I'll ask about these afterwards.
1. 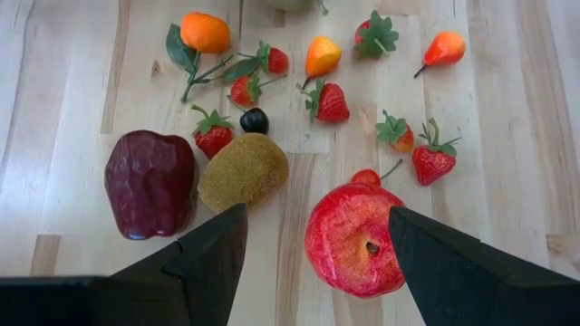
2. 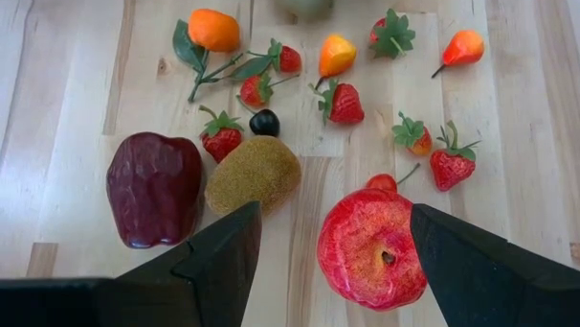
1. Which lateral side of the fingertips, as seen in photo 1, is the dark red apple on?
left
